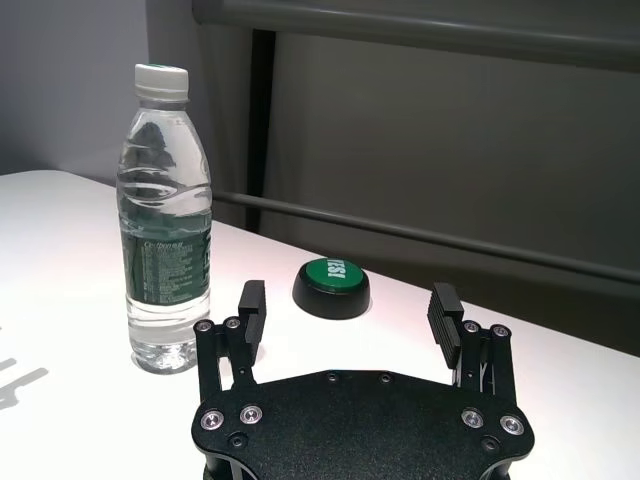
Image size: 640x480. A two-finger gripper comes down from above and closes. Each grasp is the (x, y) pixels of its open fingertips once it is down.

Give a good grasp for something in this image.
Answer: [[289, 287], [373, 300]]

